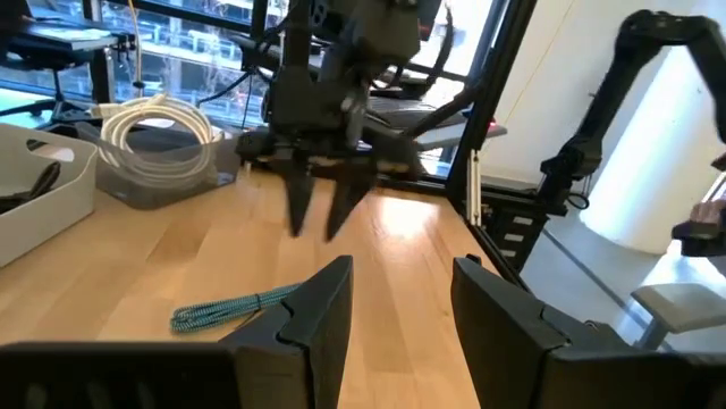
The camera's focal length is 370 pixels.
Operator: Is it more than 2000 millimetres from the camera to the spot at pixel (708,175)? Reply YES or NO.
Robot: YES
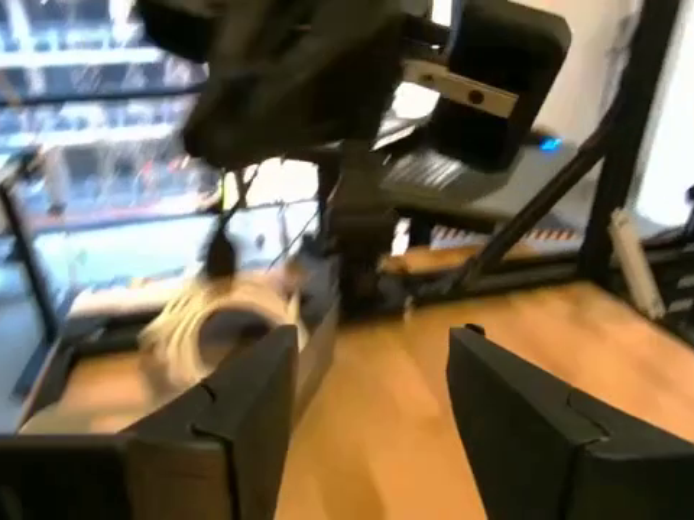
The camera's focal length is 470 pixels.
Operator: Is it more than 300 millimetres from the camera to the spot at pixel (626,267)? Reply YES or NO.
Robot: YES
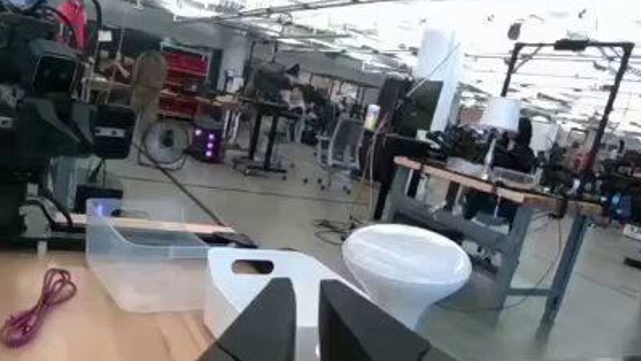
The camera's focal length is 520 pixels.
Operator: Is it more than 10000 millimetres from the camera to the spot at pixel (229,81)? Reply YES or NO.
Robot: NO
